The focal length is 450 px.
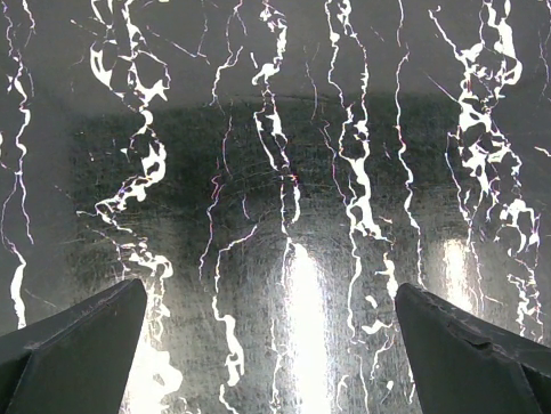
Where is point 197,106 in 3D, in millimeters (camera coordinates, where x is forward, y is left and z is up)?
(321, 55, 71)

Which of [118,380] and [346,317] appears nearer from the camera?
[118,380]

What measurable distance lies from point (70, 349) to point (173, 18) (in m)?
0.28

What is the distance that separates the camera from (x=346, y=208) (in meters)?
0.34

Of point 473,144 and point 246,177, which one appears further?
point 473,144

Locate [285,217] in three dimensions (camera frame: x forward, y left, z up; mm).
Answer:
(329, -8, -8)

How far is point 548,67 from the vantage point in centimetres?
36.6

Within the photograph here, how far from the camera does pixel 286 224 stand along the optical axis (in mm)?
329

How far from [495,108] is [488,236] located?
0.10 meters

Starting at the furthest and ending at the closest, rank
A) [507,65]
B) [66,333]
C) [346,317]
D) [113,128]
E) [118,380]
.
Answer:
[507,65]
[346,317]
[113,128]
[118,380]
[66,333]

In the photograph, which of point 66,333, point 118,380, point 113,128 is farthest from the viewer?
point 113,128

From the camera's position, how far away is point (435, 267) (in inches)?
13.63

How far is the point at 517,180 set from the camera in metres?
0.36

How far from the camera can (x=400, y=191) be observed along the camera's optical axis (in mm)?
343

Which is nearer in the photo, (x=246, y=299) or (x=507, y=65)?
(x=246, y=299)

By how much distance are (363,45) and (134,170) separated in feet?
0.63

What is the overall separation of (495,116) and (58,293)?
0.35 meters

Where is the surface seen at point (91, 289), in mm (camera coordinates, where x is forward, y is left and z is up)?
(306, 128, -57)

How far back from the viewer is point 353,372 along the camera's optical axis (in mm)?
333

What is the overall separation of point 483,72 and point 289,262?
216mm

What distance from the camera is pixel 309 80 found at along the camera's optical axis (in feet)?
1.10

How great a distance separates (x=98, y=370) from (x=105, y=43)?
0.866 ft

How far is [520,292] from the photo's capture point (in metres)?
0.36
